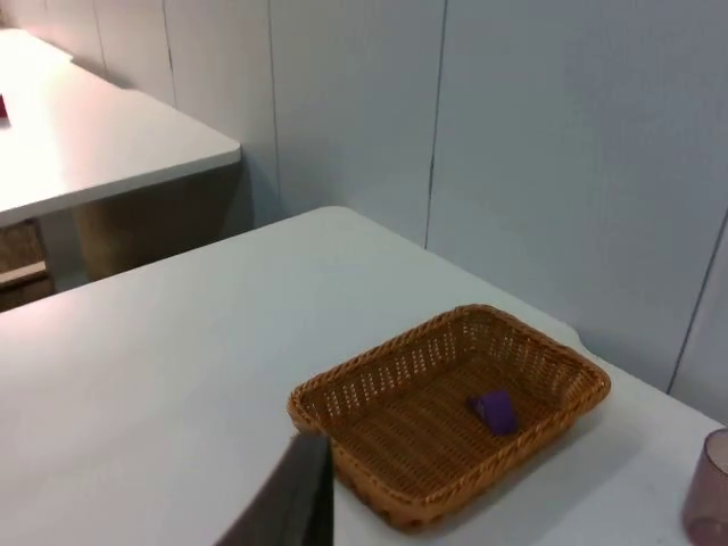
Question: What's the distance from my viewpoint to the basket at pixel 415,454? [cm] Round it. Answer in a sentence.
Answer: Looking through the camera, the basket at pixel 415,454 is about 68 cm away.

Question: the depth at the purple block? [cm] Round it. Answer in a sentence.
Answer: Along the camera's viewing axis, the purple block is 71 cm out.

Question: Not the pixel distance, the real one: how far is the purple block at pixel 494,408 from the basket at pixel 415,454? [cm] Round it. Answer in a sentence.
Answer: Taking depth into account, the purple block at pixel 494,408 and the basket at pixel 415,454 are 10 cm apart.

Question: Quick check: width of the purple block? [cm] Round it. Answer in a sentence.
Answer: The purple block has a width of 4 cm.

